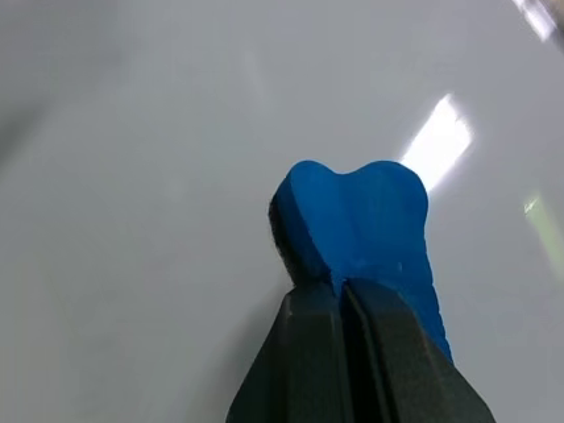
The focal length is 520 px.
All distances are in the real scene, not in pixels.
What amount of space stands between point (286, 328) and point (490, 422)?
2.9 centimetres

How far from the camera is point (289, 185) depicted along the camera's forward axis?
0.385 ft

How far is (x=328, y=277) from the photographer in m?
0.099

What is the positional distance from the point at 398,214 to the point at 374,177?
0.43 inches

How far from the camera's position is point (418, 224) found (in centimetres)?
12.7

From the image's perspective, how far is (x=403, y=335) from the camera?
0.071 metres

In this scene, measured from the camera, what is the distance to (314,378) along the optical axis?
0.214 ft

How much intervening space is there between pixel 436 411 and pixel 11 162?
16.2cm

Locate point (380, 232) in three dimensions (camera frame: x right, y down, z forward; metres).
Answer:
(0.023, 0.005, 0.120)

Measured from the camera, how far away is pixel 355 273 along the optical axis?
10.5cm

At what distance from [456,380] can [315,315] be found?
0.021 meters

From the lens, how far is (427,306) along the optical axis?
111 mm

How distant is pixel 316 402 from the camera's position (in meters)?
0.062

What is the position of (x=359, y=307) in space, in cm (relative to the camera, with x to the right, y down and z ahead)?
(1.2, 1.5, 7.9)

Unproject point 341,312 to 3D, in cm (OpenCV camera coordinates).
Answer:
(1.0, 1.7, 8.6)

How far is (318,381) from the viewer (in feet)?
0.213
